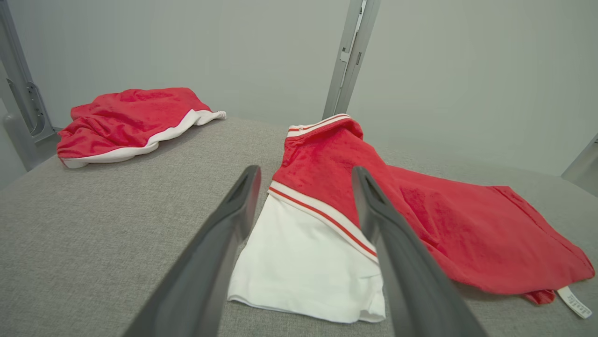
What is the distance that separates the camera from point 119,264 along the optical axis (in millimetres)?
180

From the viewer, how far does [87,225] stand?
0.663 ft

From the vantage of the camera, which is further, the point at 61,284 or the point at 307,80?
the point at 307,80

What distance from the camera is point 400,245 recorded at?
0.069m

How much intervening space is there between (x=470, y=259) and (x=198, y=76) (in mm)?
771

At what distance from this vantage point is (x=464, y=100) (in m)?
0.729

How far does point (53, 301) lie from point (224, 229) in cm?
18.9

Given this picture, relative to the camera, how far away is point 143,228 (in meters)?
0.210

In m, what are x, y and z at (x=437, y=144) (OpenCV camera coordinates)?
(0.499, -0.058, 0.816)

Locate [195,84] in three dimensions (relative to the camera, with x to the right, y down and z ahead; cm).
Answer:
(-32.6, -24.0, 71.5)

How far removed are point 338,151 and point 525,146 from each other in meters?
0.975

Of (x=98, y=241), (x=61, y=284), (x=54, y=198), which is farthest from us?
(x=54, y=198)

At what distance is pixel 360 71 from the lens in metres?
0.689

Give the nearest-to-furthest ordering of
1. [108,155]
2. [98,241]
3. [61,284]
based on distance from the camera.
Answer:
1. [61,284]
2. [98,241]
3. [108,155]

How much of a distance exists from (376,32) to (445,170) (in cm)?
44.2

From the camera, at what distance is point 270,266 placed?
199 mm

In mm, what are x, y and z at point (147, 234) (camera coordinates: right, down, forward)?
(-140, 68, 206)

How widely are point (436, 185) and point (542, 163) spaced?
0.950 m

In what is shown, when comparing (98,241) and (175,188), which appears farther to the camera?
(175,188)

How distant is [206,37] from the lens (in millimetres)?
643

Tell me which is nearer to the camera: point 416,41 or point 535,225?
point 535,225

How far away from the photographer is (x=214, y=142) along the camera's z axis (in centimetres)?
35.0

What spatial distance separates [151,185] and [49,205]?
9.3 centimetres
